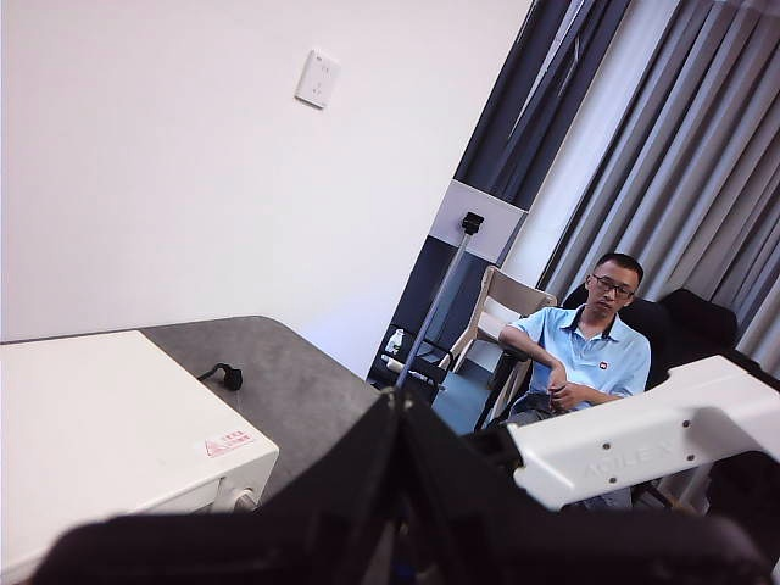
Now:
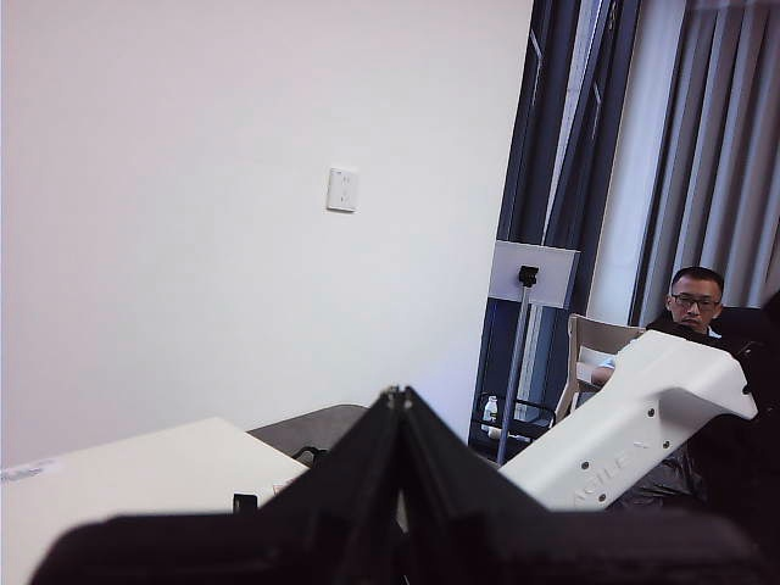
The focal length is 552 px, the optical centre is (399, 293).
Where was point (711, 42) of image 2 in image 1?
[698, 32]
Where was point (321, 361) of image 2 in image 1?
[248, 267]
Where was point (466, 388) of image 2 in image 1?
[382, 320]
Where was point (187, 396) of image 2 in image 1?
[86, 279]
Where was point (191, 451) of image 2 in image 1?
[102, 378]
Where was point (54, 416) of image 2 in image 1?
out of view
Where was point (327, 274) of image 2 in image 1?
[277, 173]
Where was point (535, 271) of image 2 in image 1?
[480, 220]
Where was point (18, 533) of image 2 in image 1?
out of view
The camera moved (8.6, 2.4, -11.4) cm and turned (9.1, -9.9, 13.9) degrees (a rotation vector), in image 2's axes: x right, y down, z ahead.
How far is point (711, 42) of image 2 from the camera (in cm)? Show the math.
In image 1: (698, 32)
Lens distortion: small
Corrected for the turn = (698, 32) rotated by (-9.1, 9.9, -13.9) degrees = (739, 36)
Shift in x = 739 - 711 = 28 px
Pixels from centre = 739 - 399 = 340 px
Depth = (focal length * move right - pixels from centre * move ahead) / shift = (552 * 8.6 - 340 * (-11.4)) / 28 = (4747.2 - (-3876)) / 28 = 8623.2 / 28 = 308.0 cm
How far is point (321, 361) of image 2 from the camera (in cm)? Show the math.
In image 1: (248, 267)
Lens distortion: small
Corrected for the turn = (248, 267) rotated by (-9.1, 9.9, -13.9) degrees = (354, 379)
Shift in x = 354 - 321 = 33 px
Pixels from centre = 354 - 399 = -45 px
Depth = (focal length * move right - pixels from centre * move ahead) / shift = (552 * 8.6 - (-45) * (-11.4)) / 33 = (4747.2 - 513) / 33 = 4234.2 / 33 = 128.3 cm
